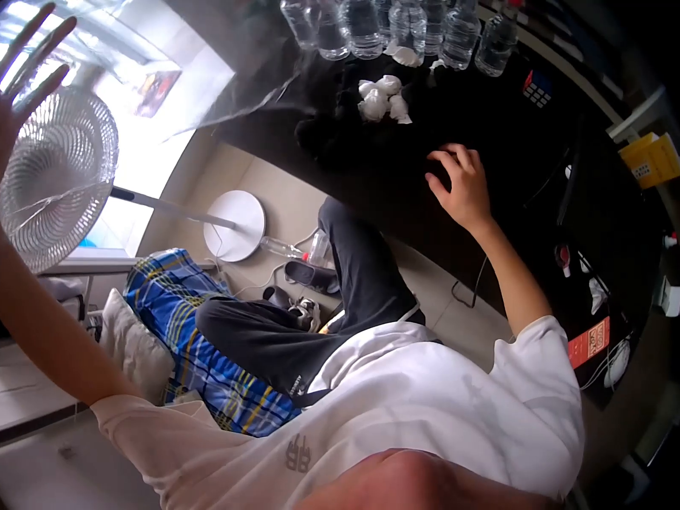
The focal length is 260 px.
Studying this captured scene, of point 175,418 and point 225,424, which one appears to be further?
point 225,424

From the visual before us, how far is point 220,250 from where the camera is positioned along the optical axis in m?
1.200

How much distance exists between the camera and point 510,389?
9.16 inches

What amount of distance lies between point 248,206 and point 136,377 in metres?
0.931

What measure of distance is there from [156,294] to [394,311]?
0.748 metres

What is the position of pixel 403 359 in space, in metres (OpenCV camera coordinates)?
(0.130, 0.201, 0.477)

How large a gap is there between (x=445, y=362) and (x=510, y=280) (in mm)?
183

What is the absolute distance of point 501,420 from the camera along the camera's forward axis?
0.608 ft

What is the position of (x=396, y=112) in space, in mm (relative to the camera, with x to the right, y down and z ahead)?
(102, -244, 396)

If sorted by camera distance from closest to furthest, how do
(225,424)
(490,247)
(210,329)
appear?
(490,247) → (210,329) → (225,424)

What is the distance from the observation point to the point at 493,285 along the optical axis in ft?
1.239

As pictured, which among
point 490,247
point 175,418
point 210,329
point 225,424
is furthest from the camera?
point 225,424

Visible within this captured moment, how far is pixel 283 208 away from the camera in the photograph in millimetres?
1180

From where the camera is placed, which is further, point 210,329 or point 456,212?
point 210,329

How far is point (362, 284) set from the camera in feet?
1.967

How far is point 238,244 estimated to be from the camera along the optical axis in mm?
1197

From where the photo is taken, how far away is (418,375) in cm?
41.8

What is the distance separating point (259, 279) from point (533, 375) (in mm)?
1167

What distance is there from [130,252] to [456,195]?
161.2cm

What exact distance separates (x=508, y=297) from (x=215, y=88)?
4.985ft

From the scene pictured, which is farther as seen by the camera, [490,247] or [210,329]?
[210,329]

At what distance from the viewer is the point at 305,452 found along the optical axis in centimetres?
25.1

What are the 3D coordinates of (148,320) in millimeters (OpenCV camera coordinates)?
(-662, 224, 711)
